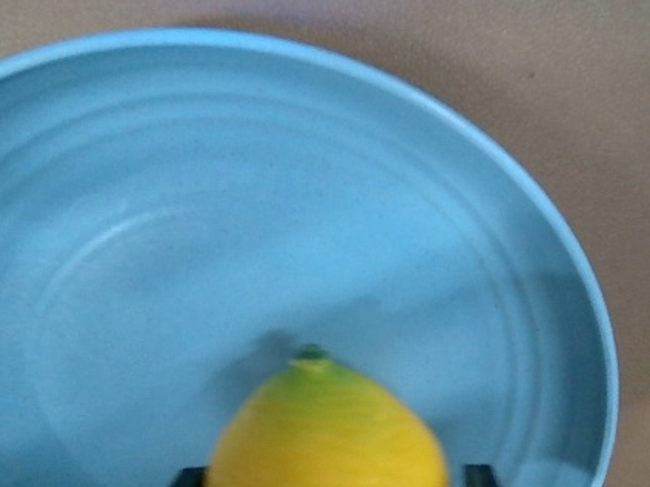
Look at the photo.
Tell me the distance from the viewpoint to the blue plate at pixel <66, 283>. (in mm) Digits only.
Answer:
160
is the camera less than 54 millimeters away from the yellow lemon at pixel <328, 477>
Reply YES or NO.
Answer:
NO
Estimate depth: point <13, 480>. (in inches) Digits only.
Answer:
6.9
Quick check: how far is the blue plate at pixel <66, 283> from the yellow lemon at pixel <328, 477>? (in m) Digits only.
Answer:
0.087
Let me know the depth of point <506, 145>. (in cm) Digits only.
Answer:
14.8
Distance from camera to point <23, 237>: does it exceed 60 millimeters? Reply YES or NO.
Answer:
YES
